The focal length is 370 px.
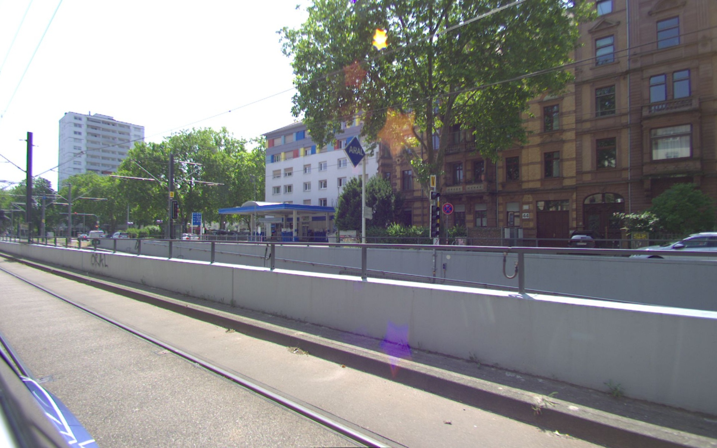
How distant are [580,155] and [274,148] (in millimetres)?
50078

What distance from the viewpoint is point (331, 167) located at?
2238 inches

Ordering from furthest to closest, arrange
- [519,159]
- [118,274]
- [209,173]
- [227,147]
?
1. [227,147]
2. [209,173]
3. [519,159]
4. [118,274]

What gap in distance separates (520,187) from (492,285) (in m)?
21.2

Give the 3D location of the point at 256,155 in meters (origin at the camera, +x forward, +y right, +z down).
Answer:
(74.35, -19.23, -13.14)

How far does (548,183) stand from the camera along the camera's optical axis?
28.6 metres

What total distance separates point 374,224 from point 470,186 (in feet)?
28.7

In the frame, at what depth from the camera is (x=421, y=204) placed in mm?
35928

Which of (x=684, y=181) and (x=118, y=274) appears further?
(x=684, y=181)

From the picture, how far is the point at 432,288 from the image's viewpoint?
42.4ft

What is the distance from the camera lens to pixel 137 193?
210 feet

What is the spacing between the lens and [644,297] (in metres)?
9.15

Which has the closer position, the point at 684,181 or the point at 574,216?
the point at 684,181

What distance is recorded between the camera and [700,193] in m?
19.5

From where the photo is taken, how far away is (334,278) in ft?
52.6

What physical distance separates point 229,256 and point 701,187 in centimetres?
2844

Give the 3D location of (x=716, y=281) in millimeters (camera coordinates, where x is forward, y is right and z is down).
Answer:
(8306, 8107, 1267)

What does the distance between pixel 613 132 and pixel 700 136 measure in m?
4.73

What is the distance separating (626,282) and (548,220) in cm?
2128

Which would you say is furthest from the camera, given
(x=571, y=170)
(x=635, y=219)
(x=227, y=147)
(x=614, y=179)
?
(x=227, y=147)

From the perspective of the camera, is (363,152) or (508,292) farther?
(363,152)

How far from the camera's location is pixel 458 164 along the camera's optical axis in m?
33.6

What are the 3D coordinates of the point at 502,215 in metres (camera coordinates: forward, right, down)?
(31.05, 12.41, -0.62)
